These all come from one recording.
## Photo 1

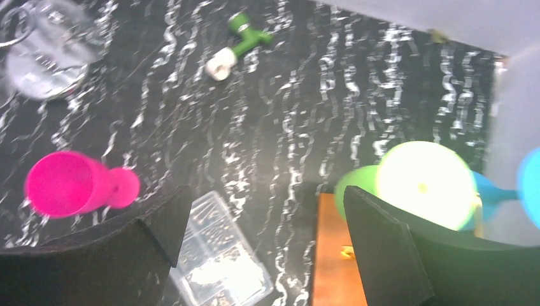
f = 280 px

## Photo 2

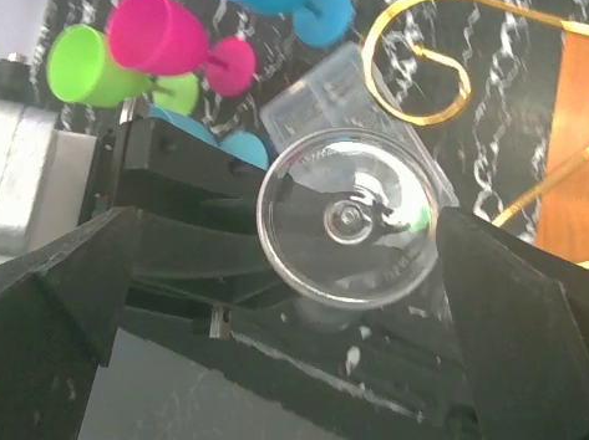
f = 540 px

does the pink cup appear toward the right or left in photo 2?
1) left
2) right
1
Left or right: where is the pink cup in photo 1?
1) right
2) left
2
